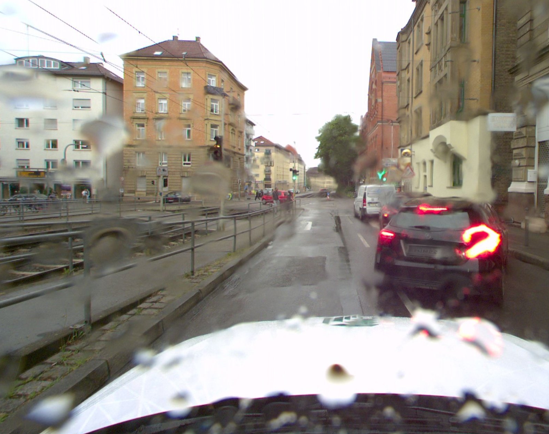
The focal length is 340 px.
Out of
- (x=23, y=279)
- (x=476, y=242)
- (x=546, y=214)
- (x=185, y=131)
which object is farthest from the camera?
(x=185, y=131)

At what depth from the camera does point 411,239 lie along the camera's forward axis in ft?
13.9

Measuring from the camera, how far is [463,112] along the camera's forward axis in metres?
14.6

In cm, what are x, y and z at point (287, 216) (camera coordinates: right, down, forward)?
(90, -4, 2027)

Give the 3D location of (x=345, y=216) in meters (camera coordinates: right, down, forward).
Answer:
(4.22, 0.00, 19.32)

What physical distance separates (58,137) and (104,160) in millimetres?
6408

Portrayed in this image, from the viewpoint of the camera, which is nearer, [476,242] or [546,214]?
[476,242]

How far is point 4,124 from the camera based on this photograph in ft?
176

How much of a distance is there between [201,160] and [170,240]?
38.5m

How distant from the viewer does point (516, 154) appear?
395 inches

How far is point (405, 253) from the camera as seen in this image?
4264 millimetres

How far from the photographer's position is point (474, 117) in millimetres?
13484

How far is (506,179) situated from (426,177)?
8392 mm

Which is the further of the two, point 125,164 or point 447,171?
point 125,164

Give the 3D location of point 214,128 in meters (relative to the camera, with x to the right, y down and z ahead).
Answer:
(-8.08, -12.61, 50.10)

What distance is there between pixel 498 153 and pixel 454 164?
4.05 m

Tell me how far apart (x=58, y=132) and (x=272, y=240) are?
51898mm

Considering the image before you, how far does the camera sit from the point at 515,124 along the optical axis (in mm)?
9698

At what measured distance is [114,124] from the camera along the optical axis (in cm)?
5407

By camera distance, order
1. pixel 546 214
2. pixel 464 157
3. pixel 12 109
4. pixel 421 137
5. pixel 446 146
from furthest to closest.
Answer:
pixel 12 109 → pixel 421 137 → pixel 446 146 → pixel 464 157 → pixel 546 214

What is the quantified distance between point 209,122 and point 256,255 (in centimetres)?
4278

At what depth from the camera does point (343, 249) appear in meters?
8.62

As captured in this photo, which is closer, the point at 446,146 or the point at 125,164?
the point at 446,146
